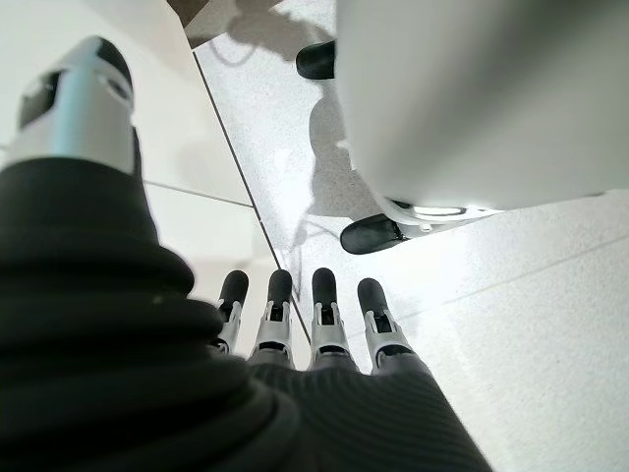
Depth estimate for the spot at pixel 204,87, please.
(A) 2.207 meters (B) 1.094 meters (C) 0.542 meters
C
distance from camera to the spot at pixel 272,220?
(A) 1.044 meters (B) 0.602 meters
B
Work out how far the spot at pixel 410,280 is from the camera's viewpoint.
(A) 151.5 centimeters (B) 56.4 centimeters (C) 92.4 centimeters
B
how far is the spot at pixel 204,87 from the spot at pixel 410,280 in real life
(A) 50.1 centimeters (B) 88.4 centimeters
A
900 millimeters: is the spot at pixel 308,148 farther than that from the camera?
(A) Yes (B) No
B
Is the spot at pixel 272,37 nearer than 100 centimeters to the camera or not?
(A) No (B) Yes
B
